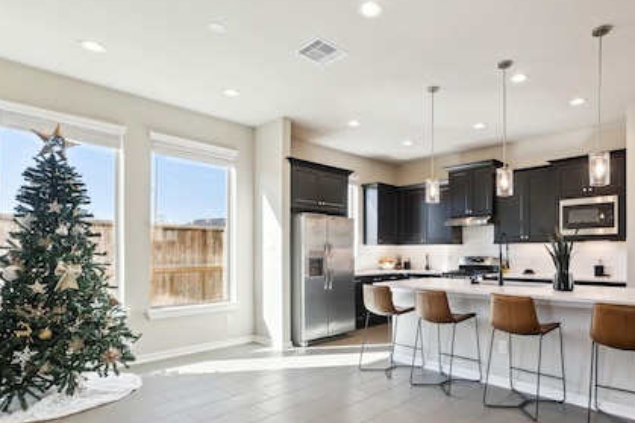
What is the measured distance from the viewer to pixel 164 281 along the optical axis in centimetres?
502

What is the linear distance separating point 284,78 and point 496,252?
14.0 ft

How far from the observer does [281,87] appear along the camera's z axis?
4438 millimetres

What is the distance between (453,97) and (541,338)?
2791 millimetres

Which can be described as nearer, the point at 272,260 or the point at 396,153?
the point at 272,260

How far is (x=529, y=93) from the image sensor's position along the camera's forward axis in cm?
415

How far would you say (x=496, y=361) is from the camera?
3307mm

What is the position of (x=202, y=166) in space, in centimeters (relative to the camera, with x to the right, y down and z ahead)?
(-142, -55, 549)

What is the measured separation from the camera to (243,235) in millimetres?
5663

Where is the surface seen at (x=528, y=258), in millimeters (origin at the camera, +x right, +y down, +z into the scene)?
(3302, 729, 5634)

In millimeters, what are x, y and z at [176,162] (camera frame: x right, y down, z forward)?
(-1660, -555, 5276)

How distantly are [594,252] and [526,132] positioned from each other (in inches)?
78.9

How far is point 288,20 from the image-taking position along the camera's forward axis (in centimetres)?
320

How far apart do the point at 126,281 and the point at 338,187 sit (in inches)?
118

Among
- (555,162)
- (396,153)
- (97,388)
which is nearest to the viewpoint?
(97,388)

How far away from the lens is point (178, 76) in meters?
4.38

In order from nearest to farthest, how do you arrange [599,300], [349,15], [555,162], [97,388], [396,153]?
[599,300]
[349,15]
[97,388]
[555,162]
[396,153]

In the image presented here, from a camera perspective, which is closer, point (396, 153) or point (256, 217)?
point (256, 217)

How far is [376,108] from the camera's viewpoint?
488 centimetres

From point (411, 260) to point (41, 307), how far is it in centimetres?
570

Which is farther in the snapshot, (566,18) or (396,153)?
(396,153)

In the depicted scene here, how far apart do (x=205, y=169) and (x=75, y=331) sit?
8.46 feet

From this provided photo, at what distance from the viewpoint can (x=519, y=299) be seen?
2.71m
